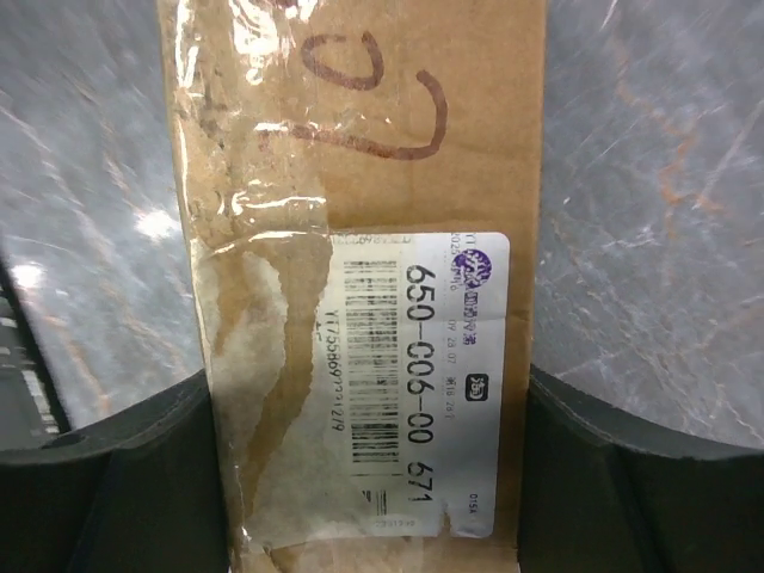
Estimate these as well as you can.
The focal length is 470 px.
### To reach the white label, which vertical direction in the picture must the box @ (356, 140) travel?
Down

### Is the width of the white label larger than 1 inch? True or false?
True

